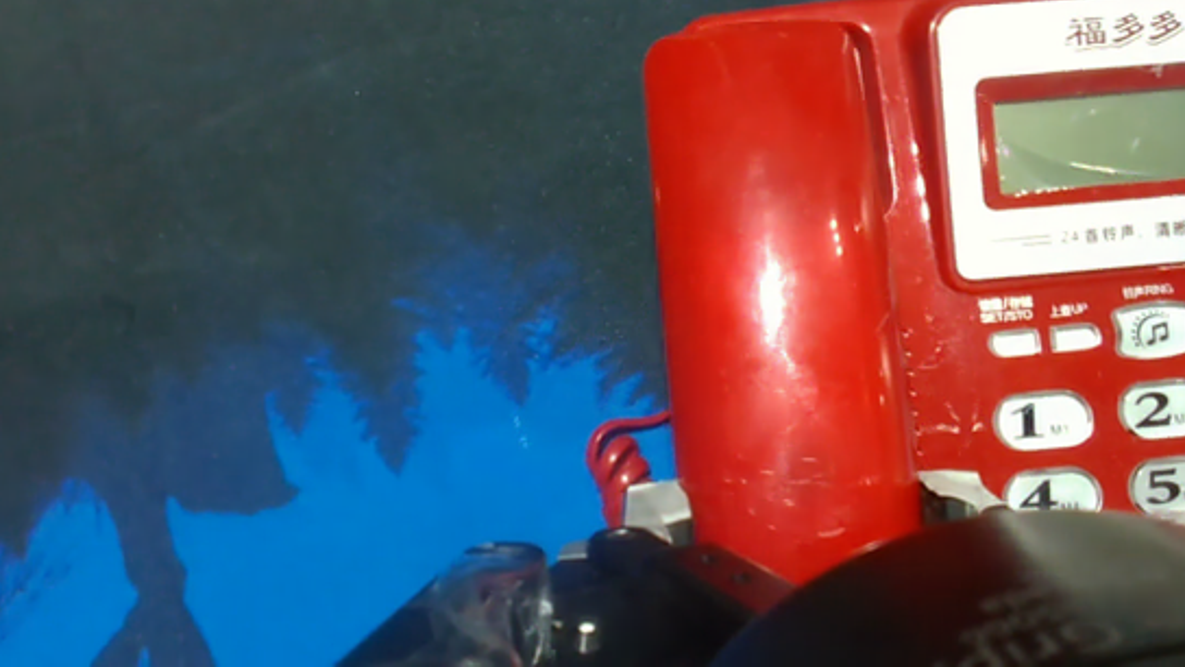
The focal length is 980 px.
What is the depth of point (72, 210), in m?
0.298
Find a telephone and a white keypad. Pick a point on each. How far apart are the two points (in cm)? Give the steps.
Telephone: pixel (983, 168), depth ≈ 24.4 cm
White keypad: pixel (1044, 417), depth ≈ 24.0 cm
Difference in the image plane ≈ 6.2 cm
Depth difference = 24.4 - 24.0 = 0.4 cm
Total distance = sqrt(difference in the image plane^2 + depth difference^2) = sqrt(6.2^2 + 0.4^2) = 6.2 cm
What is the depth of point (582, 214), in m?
0.298
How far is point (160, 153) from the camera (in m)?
0.302
